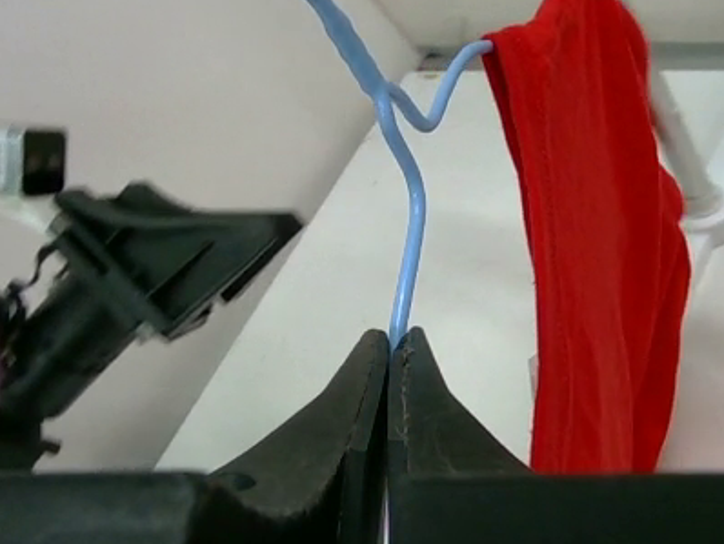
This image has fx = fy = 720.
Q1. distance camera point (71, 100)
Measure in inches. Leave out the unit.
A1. 31.4

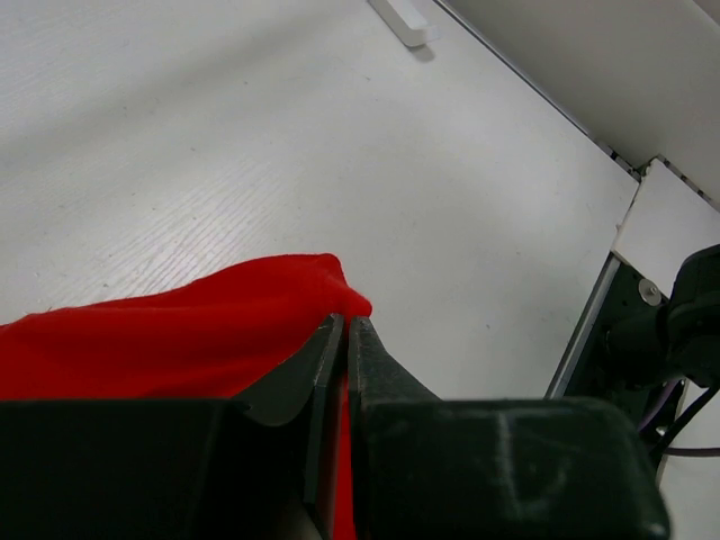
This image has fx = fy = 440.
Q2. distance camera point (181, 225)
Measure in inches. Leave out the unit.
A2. 12.5

